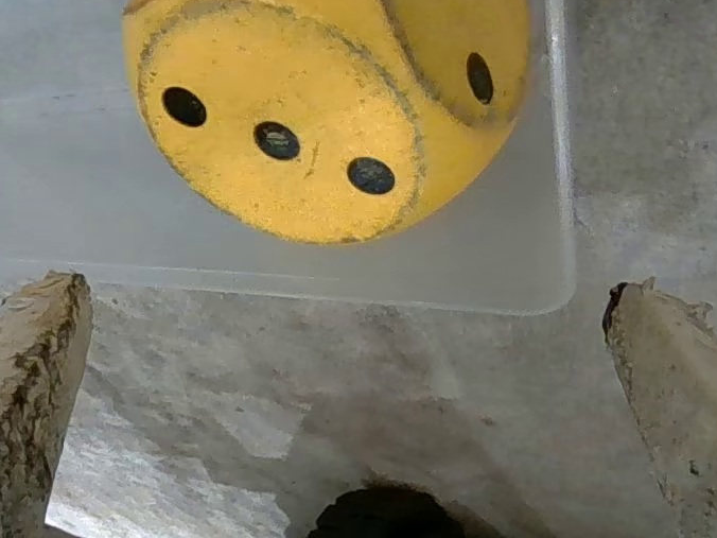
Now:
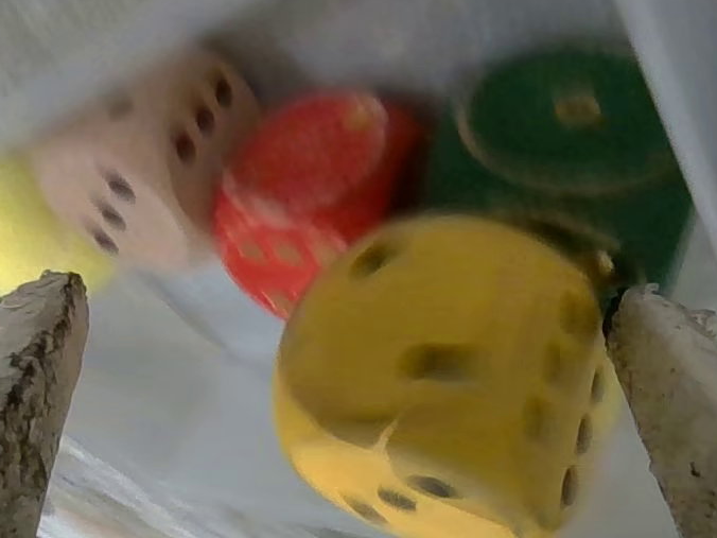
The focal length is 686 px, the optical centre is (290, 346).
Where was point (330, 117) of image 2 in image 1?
out of view
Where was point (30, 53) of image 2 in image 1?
out of view
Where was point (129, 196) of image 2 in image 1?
out of view
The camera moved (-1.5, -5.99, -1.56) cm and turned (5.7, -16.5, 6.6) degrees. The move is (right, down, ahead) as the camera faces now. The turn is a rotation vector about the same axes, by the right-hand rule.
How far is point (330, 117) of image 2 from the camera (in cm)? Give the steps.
Same point in image 1: out of view, so can't triangulate
Depth ≈ 16.2 cm
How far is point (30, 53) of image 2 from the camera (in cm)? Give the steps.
Same point in image 1: out of view, so can't triangulate
Depth ≈ 23.7 cm
